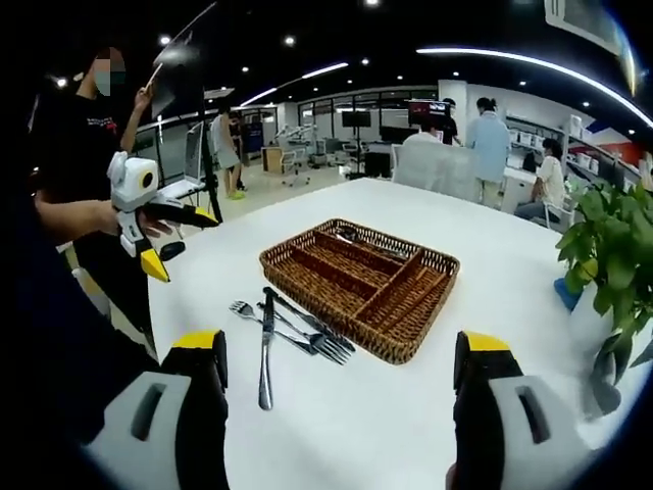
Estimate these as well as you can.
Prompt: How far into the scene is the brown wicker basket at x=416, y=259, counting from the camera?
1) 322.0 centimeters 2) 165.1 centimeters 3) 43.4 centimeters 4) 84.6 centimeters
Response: 3

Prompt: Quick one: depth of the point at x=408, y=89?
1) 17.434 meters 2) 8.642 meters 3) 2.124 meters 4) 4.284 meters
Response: 4

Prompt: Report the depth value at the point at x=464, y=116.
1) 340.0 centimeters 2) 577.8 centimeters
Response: 1

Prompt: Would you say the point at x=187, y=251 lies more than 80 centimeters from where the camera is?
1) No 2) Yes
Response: 1

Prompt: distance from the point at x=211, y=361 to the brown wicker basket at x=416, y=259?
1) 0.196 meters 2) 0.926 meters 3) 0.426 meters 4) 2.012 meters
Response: 3

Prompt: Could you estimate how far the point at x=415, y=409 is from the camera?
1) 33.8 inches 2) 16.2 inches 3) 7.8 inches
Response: 3

